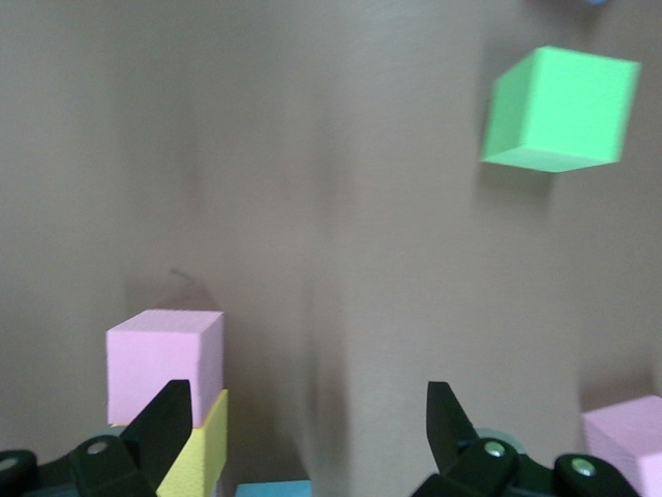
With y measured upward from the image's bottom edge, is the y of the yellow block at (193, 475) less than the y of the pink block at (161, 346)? yes
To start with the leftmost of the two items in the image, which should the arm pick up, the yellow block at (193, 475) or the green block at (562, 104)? the yellow block
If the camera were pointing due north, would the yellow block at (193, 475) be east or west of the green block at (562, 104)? west
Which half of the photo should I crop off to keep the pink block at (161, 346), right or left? right
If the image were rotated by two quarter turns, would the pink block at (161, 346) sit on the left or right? right
